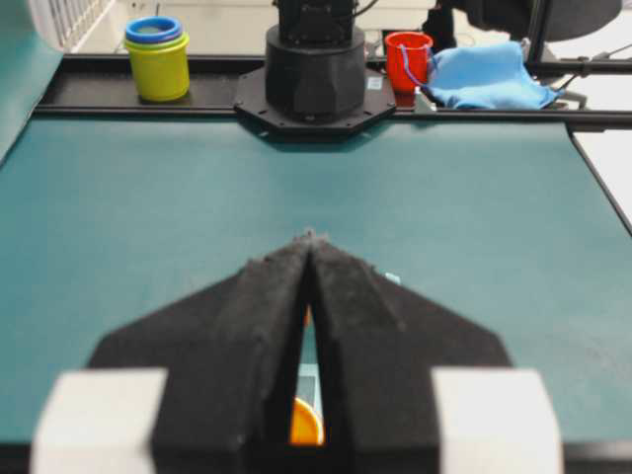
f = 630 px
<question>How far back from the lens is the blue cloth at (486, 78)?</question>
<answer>0.720 m.</answer>
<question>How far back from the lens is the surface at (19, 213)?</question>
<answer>0.535 m.</answer>
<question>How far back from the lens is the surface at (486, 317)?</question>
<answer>0.421 m.</answer>
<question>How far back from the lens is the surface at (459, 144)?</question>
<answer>0.643 m.</answer>
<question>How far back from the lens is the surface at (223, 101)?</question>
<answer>0.705 m.</answer>
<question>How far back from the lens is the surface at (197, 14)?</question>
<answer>2.181 m.</answer>
